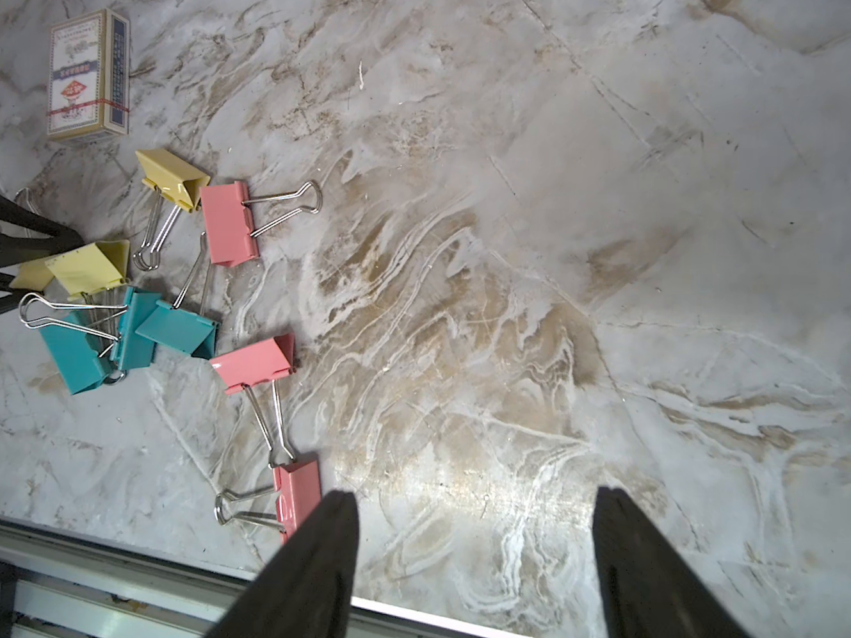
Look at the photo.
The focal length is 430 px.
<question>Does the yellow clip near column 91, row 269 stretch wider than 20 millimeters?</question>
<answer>Yes</answer>
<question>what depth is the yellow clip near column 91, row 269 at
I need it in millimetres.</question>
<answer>The yellow clip near column 91, row 269 sits about 310 millimeters away.</answer>
